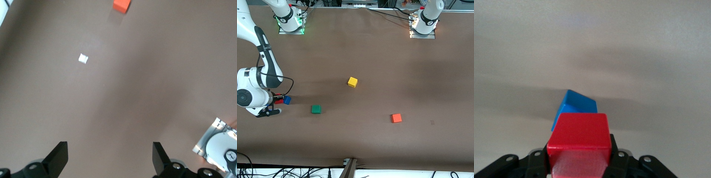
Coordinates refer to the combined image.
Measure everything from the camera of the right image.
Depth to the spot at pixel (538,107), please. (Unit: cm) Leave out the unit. 24
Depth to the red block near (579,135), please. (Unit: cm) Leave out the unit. 12
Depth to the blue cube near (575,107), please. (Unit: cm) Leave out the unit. 19
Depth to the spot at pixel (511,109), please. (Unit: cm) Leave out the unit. 24
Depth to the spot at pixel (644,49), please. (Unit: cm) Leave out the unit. 21
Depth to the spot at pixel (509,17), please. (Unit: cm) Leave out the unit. 18
